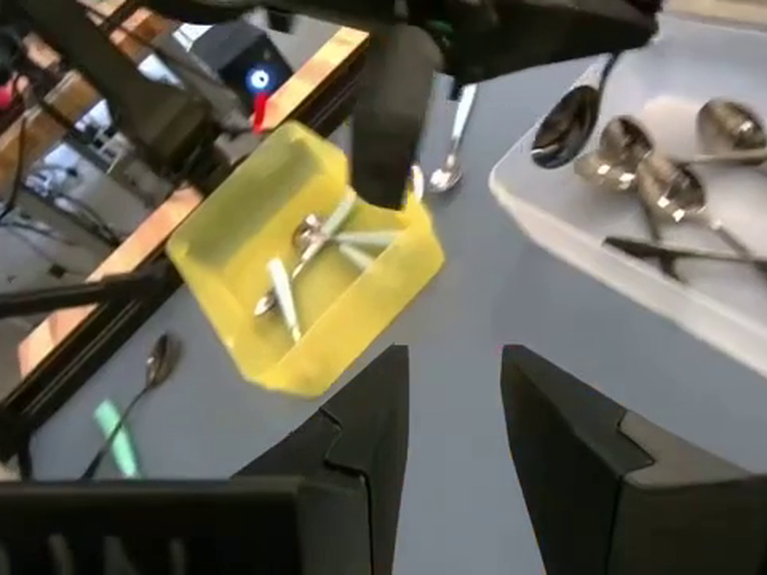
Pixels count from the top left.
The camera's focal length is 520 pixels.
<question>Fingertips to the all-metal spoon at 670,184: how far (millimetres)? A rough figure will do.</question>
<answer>Close to 324 mm.</answer>
